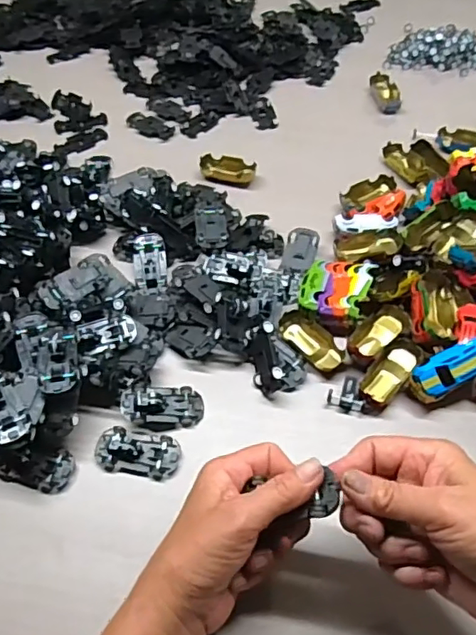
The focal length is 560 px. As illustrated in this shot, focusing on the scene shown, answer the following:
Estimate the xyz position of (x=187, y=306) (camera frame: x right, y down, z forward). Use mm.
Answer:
(-45, -10, 503)

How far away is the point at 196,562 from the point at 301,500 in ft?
0.227

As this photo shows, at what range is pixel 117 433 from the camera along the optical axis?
0.441 meters

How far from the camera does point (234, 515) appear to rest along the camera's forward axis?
309 millimetres

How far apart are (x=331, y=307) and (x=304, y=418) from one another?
10.1 centimetres

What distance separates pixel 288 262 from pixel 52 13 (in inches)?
24.11

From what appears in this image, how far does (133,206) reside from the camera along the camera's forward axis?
0.579 m

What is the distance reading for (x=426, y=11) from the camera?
2.855 feet

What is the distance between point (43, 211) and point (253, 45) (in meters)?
0.413

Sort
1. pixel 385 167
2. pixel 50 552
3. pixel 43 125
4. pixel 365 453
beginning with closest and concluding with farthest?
1. pixel 365 453
2. pixel 50 552
3. pixel 385 167
4. pixel 43 125

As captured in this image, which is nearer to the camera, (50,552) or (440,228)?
(50,552)

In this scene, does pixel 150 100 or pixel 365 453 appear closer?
pixel 365 453

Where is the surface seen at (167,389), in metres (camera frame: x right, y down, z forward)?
(-0.057, 0.059, 0.458)

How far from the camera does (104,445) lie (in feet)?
1.434

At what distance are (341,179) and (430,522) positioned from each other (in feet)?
1.378

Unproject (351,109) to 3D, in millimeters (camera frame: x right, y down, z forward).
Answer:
(146, -266, 718)

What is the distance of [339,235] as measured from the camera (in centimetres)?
55.9

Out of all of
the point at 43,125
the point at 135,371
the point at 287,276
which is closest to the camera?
the point at 135,371

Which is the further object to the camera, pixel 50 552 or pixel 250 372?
pixel 250 372

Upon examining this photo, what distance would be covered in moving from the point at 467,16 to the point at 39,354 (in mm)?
816

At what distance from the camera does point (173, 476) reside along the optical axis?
1.404 ft

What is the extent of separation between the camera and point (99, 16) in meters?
0.837

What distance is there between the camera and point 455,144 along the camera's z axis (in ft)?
2.167
